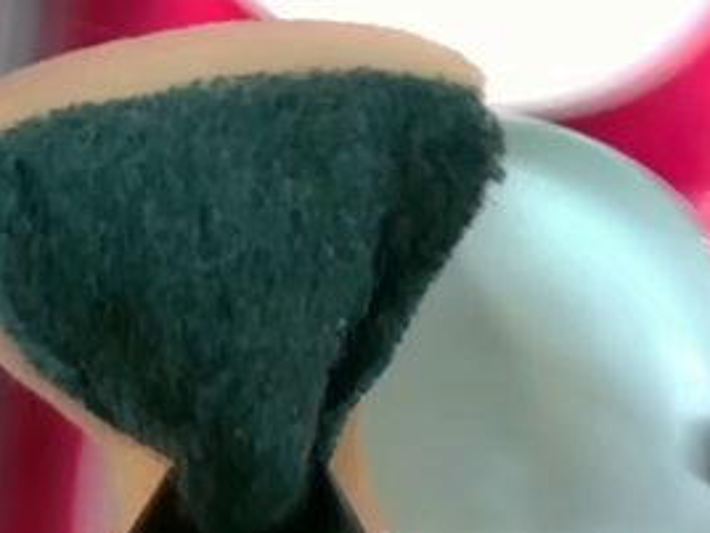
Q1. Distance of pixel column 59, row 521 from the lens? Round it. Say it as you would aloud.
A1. twenty centimetres

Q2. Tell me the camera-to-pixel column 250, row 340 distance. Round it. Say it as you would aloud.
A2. eight centimetres

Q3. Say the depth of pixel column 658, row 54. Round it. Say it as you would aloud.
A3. twenty-five centimetres

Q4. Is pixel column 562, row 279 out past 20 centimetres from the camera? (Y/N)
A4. Y

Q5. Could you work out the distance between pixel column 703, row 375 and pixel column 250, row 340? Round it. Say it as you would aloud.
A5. twenty-two centimetres

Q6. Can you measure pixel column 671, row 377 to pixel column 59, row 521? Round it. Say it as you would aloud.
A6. eighteen centimetres

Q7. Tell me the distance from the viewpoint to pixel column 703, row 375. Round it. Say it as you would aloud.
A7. twenty-seven centimetres

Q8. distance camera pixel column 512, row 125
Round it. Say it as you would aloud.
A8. twenty-three centimetres

